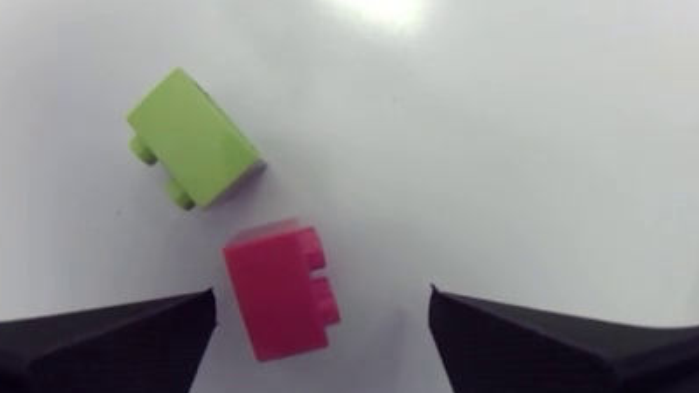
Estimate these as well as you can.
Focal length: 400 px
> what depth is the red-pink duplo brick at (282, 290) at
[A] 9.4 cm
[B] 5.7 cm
[A]
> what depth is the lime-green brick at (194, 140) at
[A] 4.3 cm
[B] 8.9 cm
[B]
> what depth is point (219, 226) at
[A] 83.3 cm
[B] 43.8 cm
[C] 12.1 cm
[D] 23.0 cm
[C]
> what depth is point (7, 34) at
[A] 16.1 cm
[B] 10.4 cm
[B]
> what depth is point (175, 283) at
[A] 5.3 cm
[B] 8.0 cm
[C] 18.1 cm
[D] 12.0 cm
[D]
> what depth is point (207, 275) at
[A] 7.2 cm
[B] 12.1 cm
[B]
